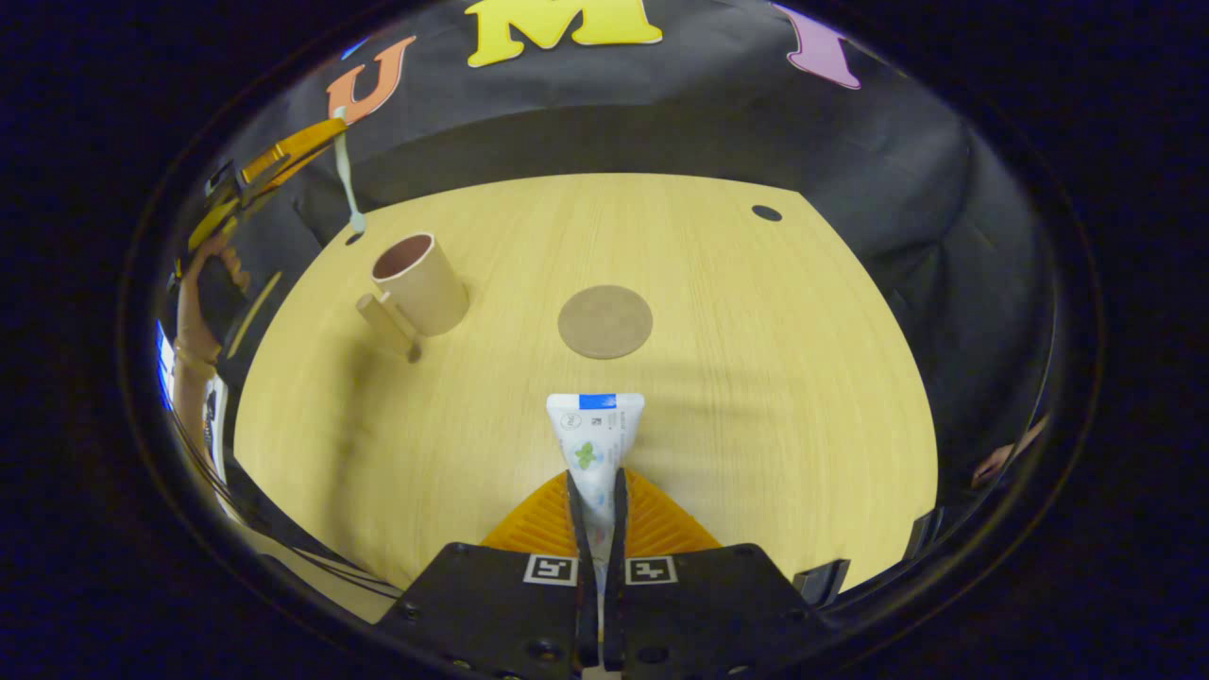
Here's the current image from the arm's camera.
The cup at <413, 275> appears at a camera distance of 21.2 cm.
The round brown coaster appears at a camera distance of 27.3 cm.
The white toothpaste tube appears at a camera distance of 13.6 cm.
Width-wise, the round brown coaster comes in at 8.4 cm.
